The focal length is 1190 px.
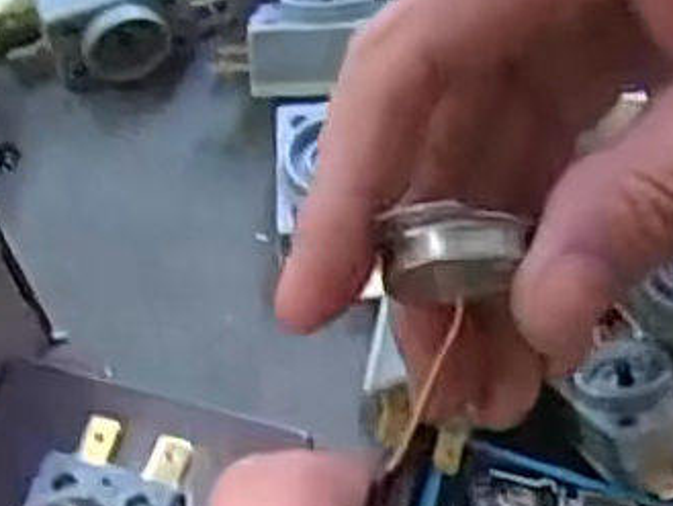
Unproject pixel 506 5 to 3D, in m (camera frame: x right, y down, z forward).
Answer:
(0.025, -0.036, 0.178)

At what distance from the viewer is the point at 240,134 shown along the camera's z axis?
310 millimetres

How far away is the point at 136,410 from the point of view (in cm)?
24.3

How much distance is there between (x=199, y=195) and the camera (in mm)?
302

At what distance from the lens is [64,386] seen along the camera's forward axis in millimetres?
248

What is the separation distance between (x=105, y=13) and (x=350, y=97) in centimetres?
13.8

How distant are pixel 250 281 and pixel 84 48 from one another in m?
0.075

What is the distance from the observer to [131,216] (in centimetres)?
30.0

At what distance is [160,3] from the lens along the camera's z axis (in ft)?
0.994

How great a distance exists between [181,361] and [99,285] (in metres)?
0.029

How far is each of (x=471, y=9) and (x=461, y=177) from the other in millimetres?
39

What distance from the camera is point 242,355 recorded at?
10.89 inches

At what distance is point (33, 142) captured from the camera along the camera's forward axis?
313 mm

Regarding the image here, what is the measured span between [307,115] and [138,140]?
52 millimetres

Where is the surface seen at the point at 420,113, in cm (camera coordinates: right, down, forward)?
(1.2, -2.1, 17.9)

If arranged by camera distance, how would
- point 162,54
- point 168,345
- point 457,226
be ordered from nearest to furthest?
point 457,226 → point 168,345 → point 162,54

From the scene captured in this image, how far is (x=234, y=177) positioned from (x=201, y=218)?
0.56 inches

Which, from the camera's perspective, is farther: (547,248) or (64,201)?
(64,201)

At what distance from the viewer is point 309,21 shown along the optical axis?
29.0 centimetres

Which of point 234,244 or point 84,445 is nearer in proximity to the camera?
point 84,445

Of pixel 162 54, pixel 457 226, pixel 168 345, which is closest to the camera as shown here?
pixel 457 226

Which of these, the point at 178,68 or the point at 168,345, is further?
the point at 178,68

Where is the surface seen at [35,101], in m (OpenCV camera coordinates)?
(-0.080, -0.040, 0.320)
